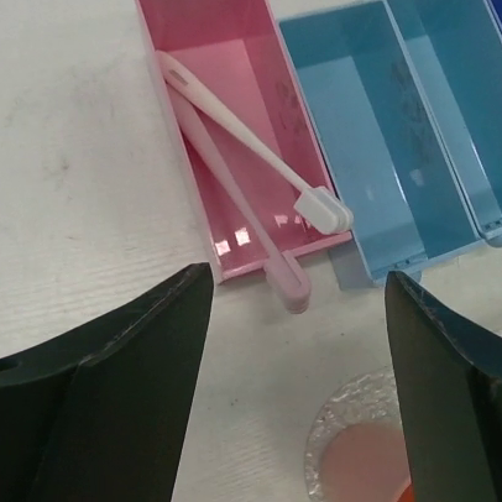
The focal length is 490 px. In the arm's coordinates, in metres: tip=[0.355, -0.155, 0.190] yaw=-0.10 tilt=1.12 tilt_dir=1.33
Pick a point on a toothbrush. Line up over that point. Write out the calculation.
Toothbrush: at (317, 204)
Spot straight below the gripper: (232, 304)
Offset right in the image ~ 0.032 m
Offset up in the image ~ 0.049 m
Image right, in the arm's axes = (cos(yaw), sin(yaw)) = (cos(-0.10), sin(-0.10)) = (0.995, -0.100)
Image up, in the arm's axes = (-sin(yaw), cos(yaw)) = (0.100, 0.995)
Move = offset right * image right + offset up * image up = 0.032 * (0.995, -0.100) + 0.049 * (0.100, 0.995) = (0.037, 0.046) m
New position = tip + move = (0.355, -0.155) + (0.037, 0.046) = (0.392, -0.109) m
Distance to move = sqrt(0.037**2 + 0.046**2) = 0.059 m
Lined up already (within 0.02 m)? 0.059 >= 0.02, so no
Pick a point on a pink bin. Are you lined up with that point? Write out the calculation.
Pink bin: at (214, 25)
Spot straight below the gripper: (232, 304)
Offset right in the image ~ -0.024 m
Offset up in the image ~ 0.180 m
Image right, in the arm's axes = (cos(yaw), sin(yaw)) = (cos(-0.10), sin(-0.10)) = (0.995, -0.100)
Image up, in the arm's axes = (-sin(yaw), cos(yaw)) = (0.100, 0.995)
Move = offset right * image right + offset up * image up = -0.024 * (0.995, -0.100) + 0.180 * (0.100, 0.995) = (-0.006, 0.181) m
New position = tip + move = (0.355, -0.155) + (-0.006, 0.181) = (0.349, 0.026) m
Distance to move = sqrt((-0.006)**2 + 0.181**2) = 0.181 m
Lined up (within 0.02 m)? 0.181 >= 0.02, so no
